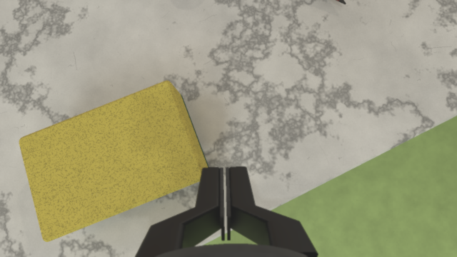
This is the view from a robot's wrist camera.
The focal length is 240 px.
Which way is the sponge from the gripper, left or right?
left
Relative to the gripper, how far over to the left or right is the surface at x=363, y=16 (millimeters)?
right by 121
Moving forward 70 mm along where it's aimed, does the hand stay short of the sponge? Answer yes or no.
no
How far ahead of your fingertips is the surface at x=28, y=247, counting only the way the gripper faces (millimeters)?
10
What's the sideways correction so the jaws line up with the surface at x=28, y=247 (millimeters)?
left by 156
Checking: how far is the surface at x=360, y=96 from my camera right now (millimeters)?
194
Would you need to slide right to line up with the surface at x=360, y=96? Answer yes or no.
yes
